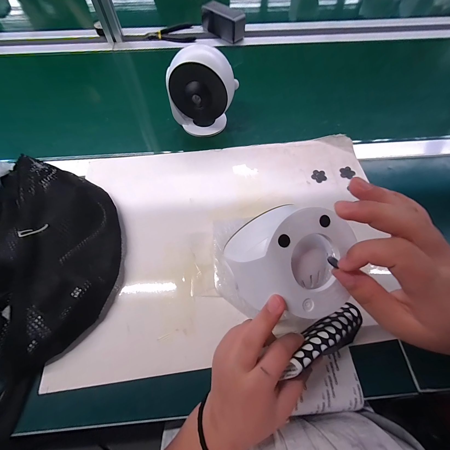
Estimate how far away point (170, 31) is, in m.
0.610
